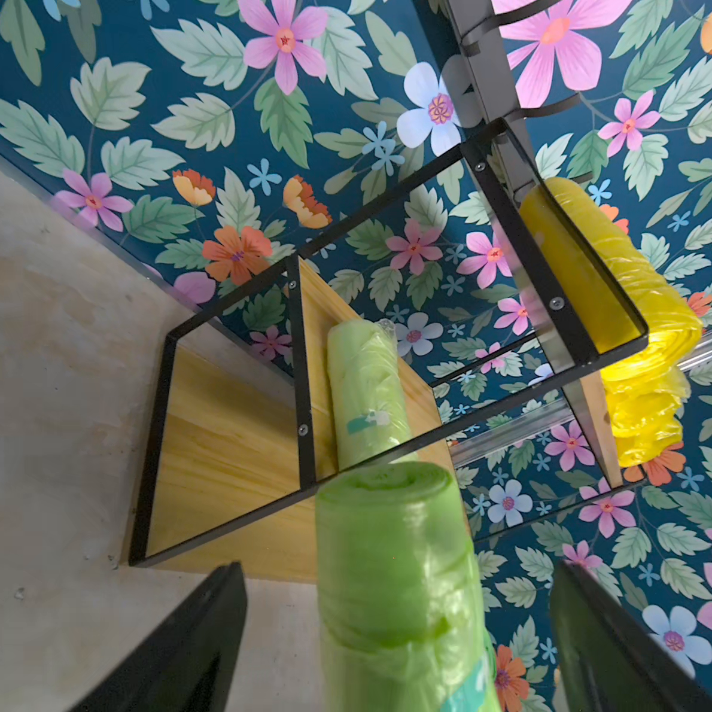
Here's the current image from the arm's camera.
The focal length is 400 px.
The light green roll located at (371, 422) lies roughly 17.5 cm from the fingertips.
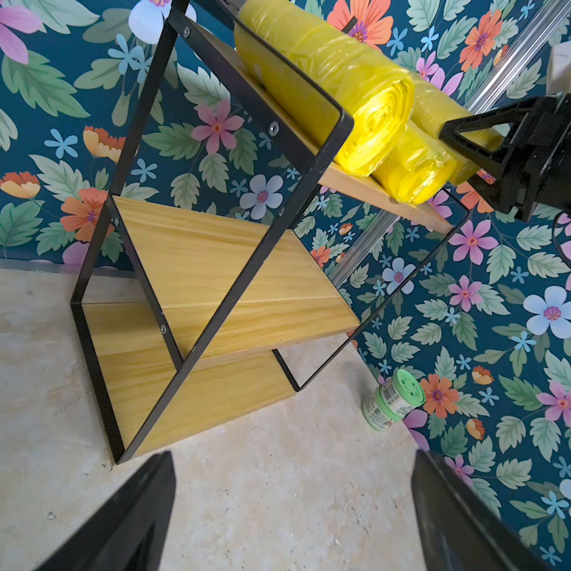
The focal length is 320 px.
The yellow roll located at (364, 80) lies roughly 17.6 cm from the fingertips.
